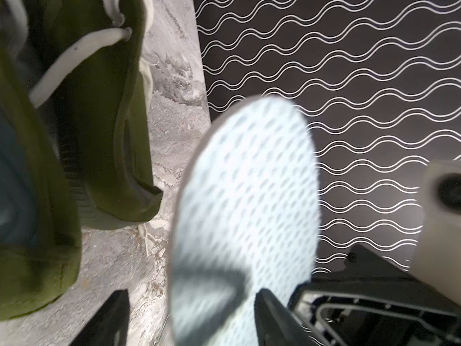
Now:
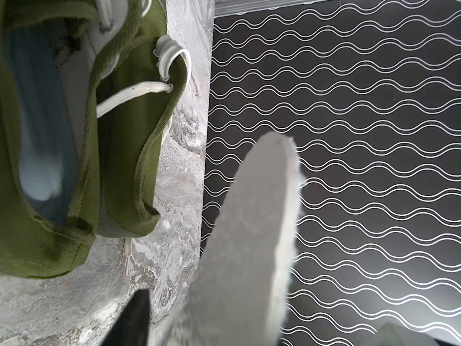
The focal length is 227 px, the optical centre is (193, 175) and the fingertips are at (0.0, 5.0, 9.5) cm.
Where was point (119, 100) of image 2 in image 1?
[63, 71]
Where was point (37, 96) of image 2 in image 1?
out of view
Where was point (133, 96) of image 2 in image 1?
[80, 60]
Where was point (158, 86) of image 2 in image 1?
[111, 36]
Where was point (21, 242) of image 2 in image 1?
out of view
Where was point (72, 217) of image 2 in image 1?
[46, 233]
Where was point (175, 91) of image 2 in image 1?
[136, 37]
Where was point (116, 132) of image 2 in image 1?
[78, 113]
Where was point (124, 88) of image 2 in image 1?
[64, 52]
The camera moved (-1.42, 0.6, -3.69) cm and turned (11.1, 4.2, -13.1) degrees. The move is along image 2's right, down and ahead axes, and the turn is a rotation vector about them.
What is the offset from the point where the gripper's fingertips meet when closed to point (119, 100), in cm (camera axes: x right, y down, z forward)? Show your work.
Match in image 1: (63, 71)
Lens distortion: small
Corrected for the turn = (63, 71) rotated by (-11.1, -4.2, 13.1) degrees = (73, 90)
Disparity in x = 73 - 119 = -46 px
Pixels from centre = 73 - 193 = -120 px
Depth = (focal length * move right - pixels from centre * move ahead) / disparity = (227 * (-1.42) - (-120) * (-3.69)) / (-46) = (-322.34 - 442.8) / (-46) = -765.14 / (-46) = 16.6 cm
Right of the camera: about -5.4 cm
Down from the camera: about -5.1 cm
From the fingertips = (right, down, depth) - fingertips = (-5.4, -5.1, 16.6) - (0.0, 5.0, 9.5) = (-5.4, -10.1, 7.1) cm
Is that point where the fingertips would close? no
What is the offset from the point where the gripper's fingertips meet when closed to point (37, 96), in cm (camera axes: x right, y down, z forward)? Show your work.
Match in image 1: out of view, so can't triangulate
Depth: about 13.7 cm
Right of the camera: about -9.4 cm
Down from the camera: about -4.5 cm
From the fingertips = (right, down, depth) - fingertips = (-9.4, -4.5, 13.7) - (0.0, 5.0, 9.5) = (-9.4, -9.5, 4.2) cm
Is that point where the fingertips would close? no
